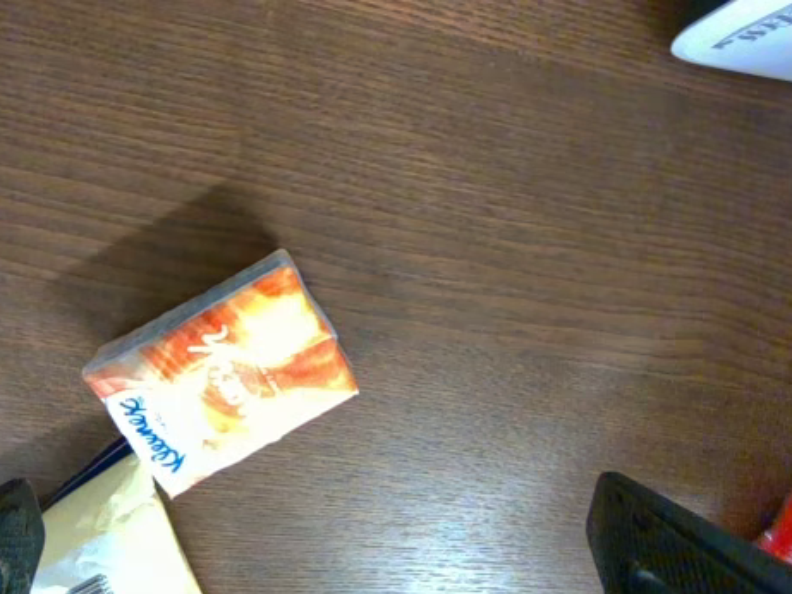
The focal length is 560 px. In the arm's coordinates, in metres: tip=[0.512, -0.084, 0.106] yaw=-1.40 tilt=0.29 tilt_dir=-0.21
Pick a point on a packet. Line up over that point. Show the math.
Packet: pixel (227, 371)
Where the gripper would land: (286, 368)
Offset right in the picture ~ -0.018 m
Offset up in the picture ~ 0.000 m
Picture right, in the arm's axes = (cos(yaw), sin(yaw)) = (cos(-1.40), sin(-1.40)) = (0.170, -0.985)
Picture up, in the arm's axes = (-sin(yaw), cos(yaw)) = (0.985, 0.170)
Move = offset right * picture right + offset up * picture up = -0.018 * (0.170, -0.985) + 0.000 * (0.985, 0.170) = (-0.003, 0.018) m
Goal = tip + move = (0.512, -0.084) + (-0.003, 0.018) = (0.509, -0.066) m
Distance to move = sqrt((-0.003)**2 + 0.018**2) = 0.018 m
Lined up already (within 0.02 m)? 0.018 < 0.02, so yes
